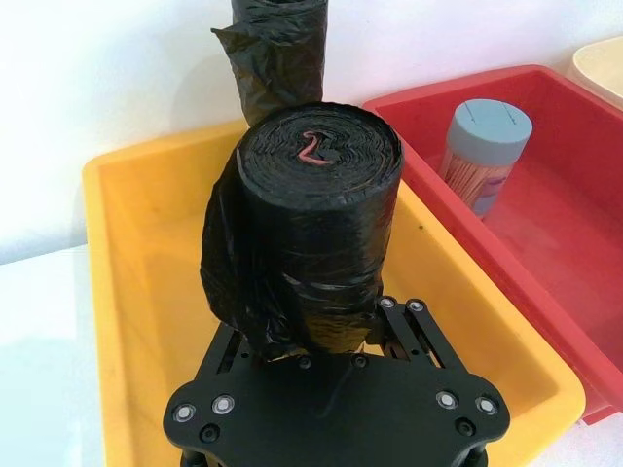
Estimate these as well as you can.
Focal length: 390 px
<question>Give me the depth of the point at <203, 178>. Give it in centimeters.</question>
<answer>About 27.9 centimeters</answer>
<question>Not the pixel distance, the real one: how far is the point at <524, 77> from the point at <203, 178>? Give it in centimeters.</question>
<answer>About 27.2 centimeters</answer>
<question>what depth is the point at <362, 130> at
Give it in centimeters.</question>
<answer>About 10.2 centimeters</answer>
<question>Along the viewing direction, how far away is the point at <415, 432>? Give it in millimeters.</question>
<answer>About 93 millimeters</answer>
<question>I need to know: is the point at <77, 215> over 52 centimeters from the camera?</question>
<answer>No</answer>
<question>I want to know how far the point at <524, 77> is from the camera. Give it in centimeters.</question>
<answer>About 31.5 centimeters</answer>
